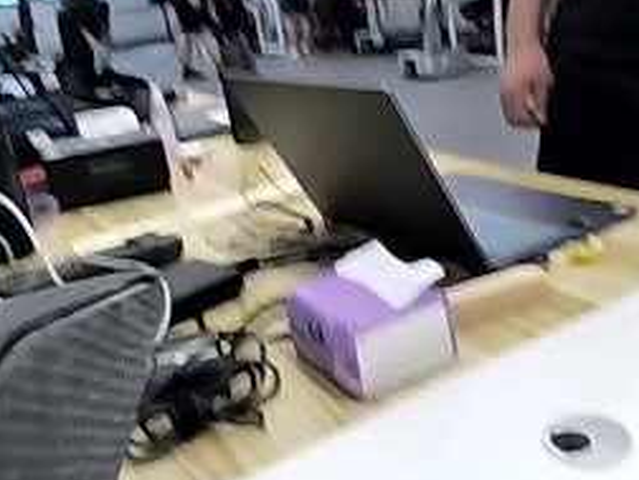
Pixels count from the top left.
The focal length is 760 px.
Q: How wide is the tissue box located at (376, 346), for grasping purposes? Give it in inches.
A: approx. 3.3 inches
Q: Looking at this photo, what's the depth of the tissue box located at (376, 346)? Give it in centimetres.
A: approx. 59.5 centimetres
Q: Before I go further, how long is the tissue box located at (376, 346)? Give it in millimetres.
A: approx. 149 millimetres
